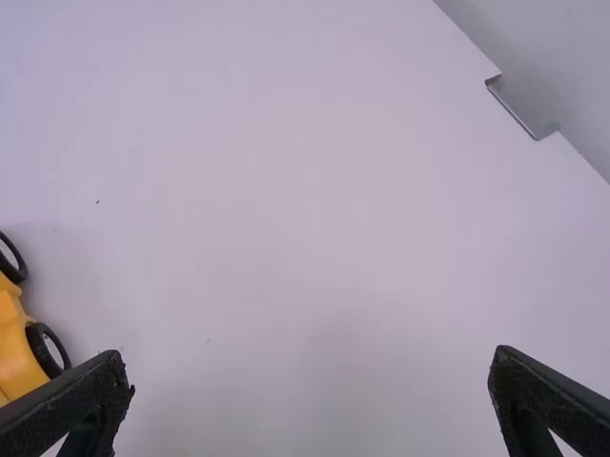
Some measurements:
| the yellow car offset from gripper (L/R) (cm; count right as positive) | -10 |
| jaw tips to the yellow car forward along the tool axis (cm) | 3 |
